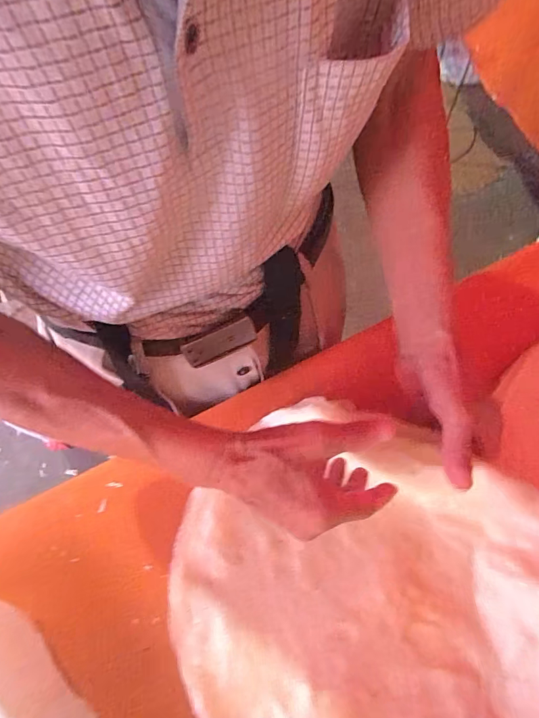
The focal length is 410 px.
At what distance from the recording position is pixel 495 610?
0.337 metres

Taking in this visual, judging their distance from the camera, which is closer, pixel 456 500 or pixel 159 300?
pixel 159 300

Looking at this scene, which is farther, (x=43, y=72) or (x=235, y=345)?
(x=235, y=345)

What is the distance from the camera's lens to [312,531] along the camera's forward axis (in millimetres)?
283

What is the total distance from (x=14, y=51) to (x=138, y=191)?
6.6cm

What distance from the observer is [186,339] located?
13.89 inches

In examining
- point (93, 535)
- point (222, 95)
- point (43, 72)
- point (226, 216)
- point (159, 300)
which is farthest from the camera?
point (93, 535)

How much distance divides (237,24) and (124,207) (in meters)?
0.092

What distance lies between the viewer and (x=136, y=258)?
0.785 ft

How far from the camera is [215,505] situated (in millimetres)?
398

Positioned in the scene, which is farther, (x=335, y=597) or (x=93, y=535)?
(x=93, y=535)

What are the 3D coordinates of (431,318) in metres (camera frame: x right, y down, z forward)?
(0.132, -0.031, 0.332)

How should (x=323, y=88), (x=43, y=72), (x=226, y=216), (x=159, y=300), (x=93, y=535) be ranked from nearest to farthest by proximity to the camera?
1. (x=43, y=72)
2. (x=323, y=88)
3. (x=226, y=216)
4. (x=159, y=300)
5. (x=93, y=535)

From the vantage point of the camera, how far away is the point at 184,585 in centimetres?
37.6

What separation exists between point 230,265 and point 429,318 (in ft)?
0.549

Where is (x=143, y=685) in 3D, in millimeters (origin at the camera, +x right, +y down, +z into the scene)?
(-117, 303, 354)

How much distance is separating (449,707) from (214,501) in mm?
271

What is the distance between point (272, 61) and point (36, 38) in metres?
0.097

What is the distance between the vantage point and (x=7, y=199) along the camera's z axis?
195 mm

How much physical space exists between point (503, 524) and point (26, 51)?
0.435 metres

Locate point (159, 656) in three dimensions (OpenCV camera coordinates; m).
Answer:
(-0.104, 0.283, 0.365)

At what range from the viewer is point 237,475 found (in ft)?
0.897

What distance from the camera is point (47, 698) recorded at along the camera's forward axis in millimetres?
335
